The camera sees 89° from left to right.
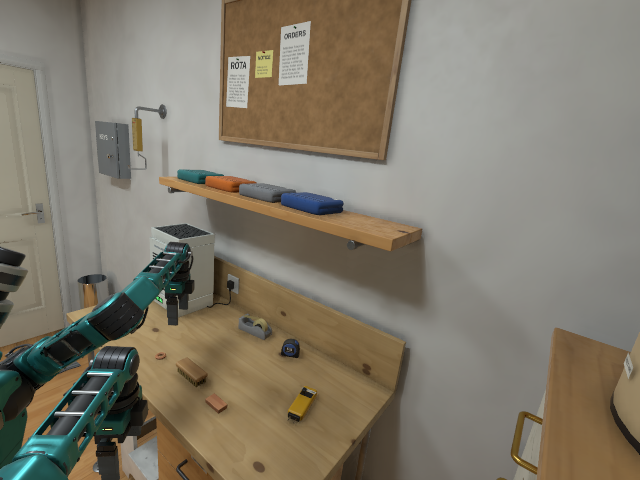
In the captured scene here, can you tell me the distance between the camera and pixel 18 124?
7.273 feet

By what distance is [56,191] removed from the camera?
245.6cm

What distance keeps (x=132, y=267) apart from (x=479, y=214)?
2447 mm

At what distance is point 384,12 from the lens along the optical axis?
102.1cm

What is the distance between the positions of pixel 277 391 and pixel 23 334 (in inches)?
102.07

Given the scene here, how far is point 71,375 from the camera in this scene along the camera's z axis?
2253 millimetres

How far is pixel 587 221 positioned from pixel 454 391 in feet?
2.162

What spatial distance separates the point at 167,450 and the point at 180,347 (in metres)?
0.353

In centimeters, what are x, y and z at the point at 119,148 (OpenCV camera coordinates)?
(-133.1, -60.7, 215.3)

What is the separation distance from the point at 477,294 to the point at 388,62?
78.3cm

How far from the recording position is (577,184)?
81.4cm

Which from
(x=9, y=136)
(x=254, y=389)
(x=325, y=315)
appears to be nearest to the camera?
(x=254, y=389)

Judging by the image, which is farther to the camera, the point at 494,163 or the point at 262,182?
the point at 262,182

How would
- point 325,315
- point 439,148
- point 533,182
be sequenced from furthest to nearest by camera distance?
point 325,315 → point 439,148 → point 533,182

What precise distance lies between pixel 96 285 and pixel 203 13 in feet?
7.064

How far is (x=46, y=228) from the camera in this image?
2477 millimetres

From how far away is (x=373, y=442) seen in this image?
1334 mm

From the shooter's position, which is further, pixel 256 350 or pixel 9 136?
pixel 9 136

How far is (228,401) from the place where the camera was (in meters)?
1.051

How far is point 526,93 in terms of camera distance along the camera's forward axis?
2.781ft

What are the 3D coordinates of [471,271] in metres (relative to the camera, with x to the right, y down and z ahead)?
(0.467, 0.097, 0.999)

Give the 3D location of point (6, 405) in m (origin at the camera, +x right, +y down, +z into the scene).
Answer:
(-0.646, 0.341, 0.669)

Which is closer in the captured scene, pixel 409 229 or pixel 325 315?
pixel 409 229
